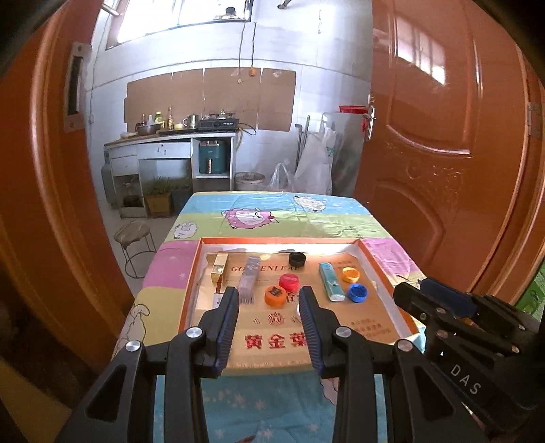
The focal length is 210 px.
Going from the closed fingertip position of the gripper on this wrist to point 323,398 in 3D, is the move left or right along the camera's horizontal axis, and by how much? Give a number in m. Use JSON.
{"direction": "right", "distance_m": 0.057}

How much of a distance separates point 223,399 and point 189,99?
2239mm

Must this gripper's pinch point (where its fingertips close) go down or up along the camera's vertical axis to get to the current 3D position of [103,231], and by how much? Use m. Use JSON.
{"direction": "up", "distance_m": 0.043}

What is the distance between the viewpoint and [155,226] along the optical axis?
1.62 meters

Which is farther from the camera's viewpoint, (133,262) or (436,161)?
(133,262)

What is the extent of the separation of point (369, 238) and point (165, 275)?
17.27 inches

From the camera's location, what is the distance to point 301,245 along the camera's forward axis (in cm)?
38.0

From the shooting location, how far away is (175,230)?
0.43m

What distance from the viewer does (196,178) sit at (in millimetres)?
1649

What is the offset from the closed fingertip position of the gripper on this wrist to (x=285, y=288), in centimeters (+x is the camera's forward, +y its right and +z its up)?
(16.9, 2.2, -3.8)

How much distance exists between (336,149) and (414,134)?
1011 mm

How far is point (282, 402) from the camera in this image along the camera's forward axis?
16.8 centimetres

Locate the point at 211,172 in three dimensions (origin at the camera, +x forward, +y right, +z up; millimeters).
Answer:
(1665, -505, 557)

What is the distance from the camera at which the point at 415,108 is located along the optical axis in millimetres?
545

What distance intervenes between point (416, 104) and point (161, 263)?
0.96 metres

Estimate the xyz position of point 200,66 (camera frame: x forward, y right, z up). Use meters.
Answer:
(1.439, -0.683, 1.673)

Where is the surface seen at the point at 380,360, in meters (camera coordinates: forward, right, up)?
(0.064, 0.043, -0.048)

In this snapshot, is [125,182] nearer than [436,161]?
No

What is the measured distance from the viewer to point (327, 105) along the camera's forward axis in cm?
178.0

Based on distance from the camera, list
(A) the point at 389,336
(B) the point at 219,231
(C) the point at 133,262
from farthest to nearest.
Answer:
(C) the point at 133,262 → (B) the point at 219,231 → (A) the point at 389,336

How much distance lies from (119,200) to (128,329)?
1976 millimetres

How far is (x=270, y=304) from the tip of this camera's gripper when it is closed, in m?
0.15

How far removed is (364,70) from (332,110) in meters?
0.68

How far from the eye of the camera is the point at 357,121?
1.41 meters

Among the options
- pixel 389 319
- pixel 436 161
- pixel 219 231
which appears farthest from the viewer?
pixel 436 161

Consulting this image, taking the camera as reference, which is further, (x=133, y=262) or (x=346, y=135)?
(x=346, y=135)

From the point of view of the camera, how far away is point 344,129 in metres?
1.60
